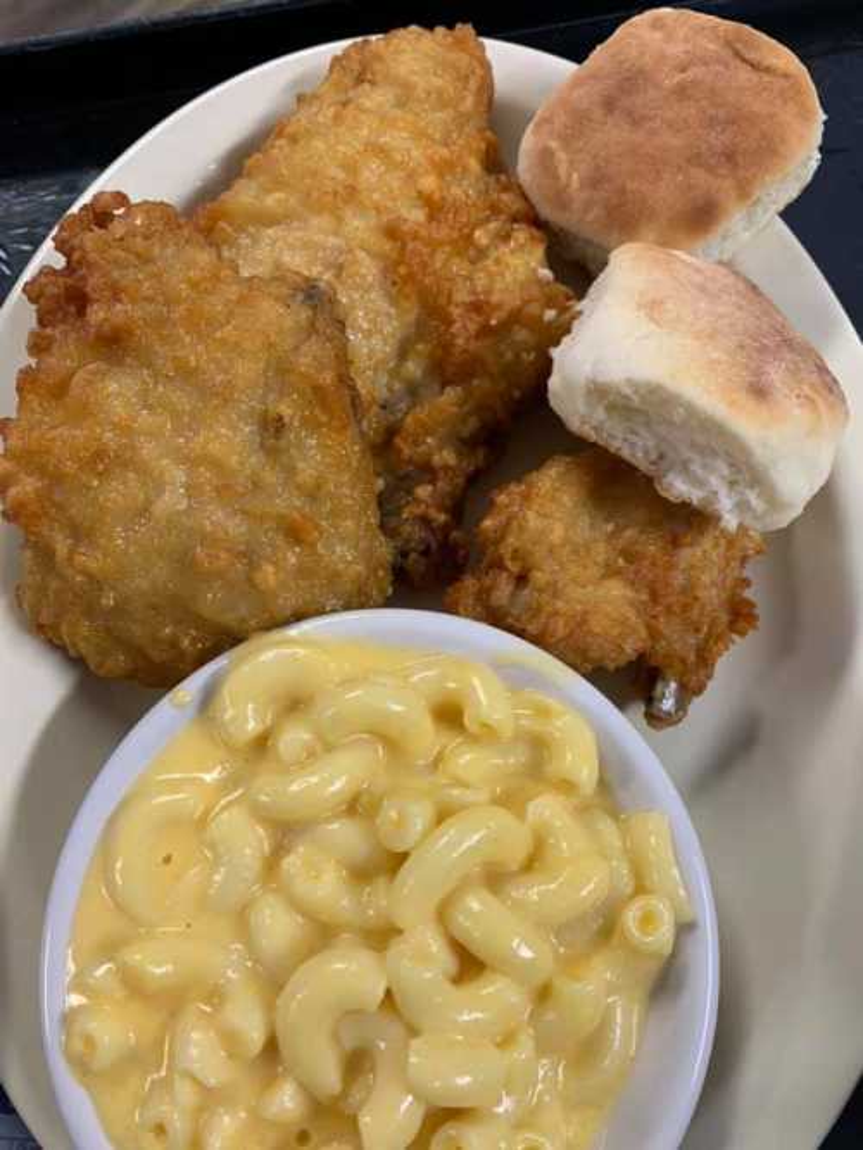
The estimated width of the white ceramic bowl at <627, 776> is 12.3cm.
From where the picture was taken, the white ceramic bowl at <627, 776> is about 37.0cm away.
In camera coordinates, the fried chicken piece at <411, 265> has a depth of 41.7cm.
